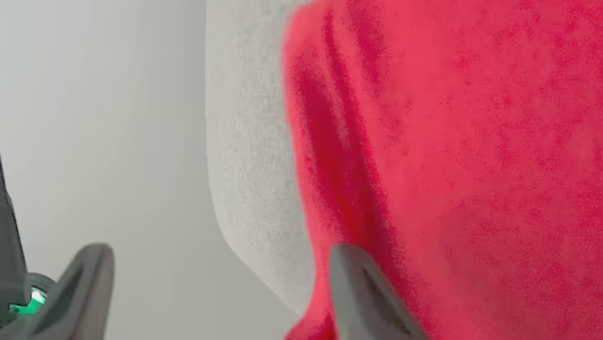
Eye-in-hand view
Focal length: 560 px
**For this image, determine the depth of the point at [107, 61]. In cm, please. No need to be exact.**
It's roughly 62 centimetres from the lens.

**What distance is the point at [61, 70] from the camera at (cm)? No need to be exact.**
Close to 60 centimetres.

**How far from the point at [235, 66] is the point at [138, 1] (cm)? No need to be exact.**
~30 centimetres

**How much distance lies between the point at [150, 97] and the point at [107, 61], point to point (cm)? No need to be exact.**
Estimated: 6 centimetres.

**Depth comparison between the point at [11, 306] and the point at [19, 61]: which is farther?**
Farther: the point at [19, 61]

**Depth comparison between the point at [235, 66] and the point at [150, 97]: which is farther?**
That's the point at [150, 97].

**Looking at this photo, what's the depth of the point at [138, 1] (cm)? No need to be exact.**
About 62 centimetres from the camera.

